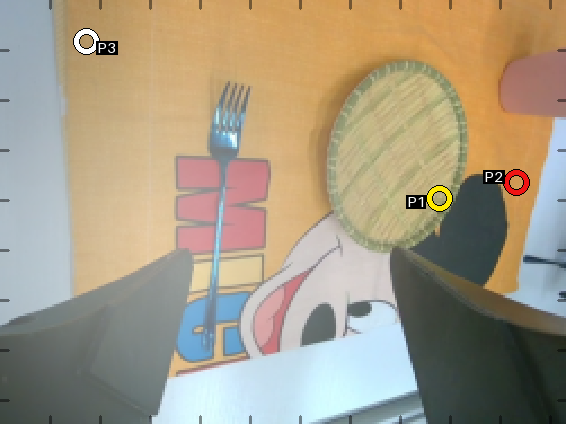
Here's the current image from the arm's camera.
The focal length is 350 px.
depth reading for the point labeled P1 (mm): 368
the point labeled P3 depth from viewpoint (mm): 204
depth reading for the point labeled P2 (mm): 455
